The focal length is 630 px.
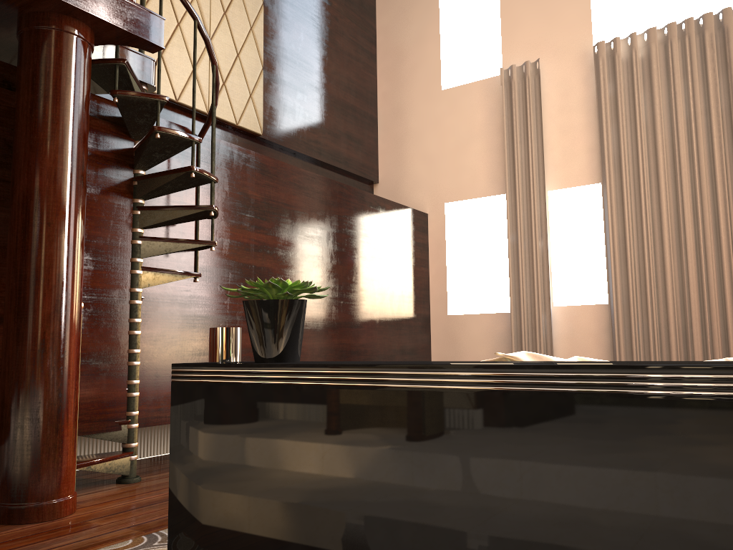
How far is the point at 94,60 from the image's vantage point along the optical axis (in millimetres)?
3218

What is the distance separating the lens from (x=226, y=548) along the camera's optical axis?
1402 millimetres

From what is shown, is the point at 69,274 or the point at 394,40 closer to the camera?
the point at 69,274

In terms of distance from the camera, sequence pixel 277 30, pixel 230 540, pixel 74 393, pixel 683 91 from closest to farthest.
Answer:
1. pixel 230 540
2. pixel 74 393
3. pixel 683 91
4. pixel 277 30

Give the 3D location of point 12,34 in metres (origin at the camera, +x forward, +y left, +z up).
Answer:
(3.03, 1.69, 1.15)

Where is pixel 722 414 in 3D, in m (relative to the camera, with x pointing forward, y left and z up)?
(0.90, -0.51, -0.20)

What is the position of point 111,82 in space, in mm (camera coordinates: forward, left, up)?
(3377, 1358, 1023)

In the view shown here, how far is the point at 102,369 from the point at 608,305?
4028 millimetres

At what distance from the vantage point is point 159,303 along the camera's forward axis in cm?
364

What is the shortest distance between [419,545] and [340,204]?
423 centimetres

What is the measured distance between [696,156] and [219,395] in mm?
4865

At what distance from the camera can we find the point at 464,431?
1.12 meters

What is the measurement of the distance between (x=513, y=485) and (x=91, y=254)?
112 inches

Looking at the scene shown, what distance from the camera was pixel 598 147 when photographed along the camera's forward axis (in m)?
5.62

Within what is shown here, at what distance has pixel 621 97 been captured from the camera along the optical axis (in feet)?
17.9

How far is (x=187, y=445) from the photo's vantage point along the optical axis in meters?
1.50

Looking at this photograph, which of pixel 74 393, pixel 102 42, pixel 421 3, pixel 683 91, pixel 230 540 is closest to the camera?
pixel 230 540

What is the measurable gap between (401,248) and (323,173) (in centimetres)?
106

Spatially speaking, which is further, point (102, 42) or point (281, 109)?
point (281, 109)

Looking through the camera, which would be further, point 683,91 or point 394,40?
point 394,40

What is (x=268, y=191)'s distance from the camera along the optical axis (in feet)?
14.7

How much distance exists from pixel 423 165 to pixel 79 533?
497cm

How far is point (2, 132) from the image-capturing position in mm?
2973
